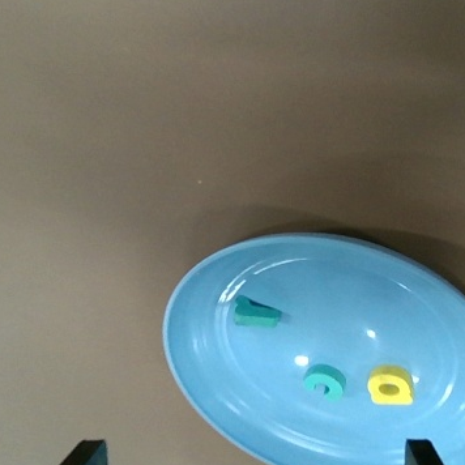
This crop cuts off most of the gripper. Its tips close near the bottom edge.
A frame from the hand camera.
Q: For the next grasp on the blue plate at <461, 417>, shift left or shift right? Use a full sentence.
A: Measured against the claw, the blue plate at <461, 417> lies right.
Q: depth from camera for the blue plate at <461, 417>
(in cm) Use a full sentence.
A: The image puts the blue plate at <461, 417> at a depth of 28.4 cm.
